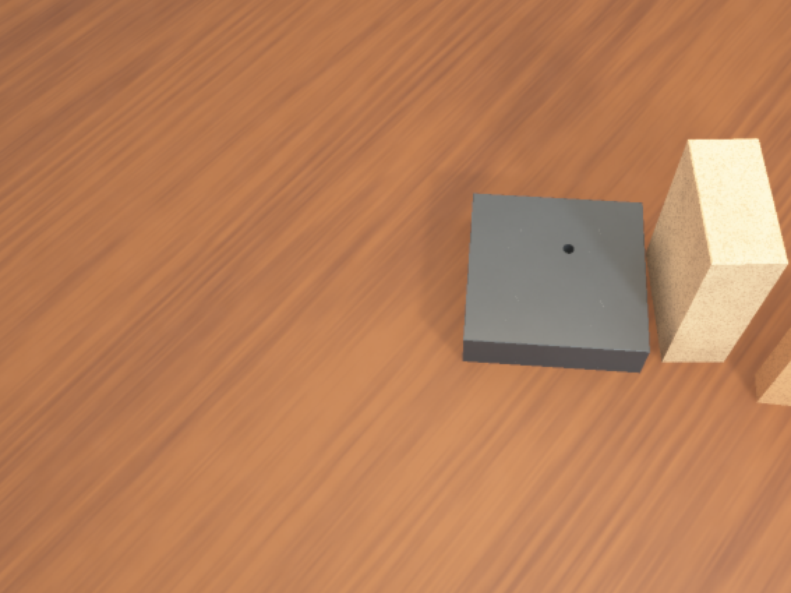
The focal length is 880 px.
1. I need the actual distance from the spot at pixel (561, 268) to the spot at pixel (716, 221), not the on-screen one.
5 in
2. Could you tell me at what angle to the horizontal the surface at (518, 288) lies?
0°
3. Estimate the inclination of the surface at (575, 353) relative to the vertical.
1°
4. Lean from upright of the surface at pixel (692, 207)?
0°
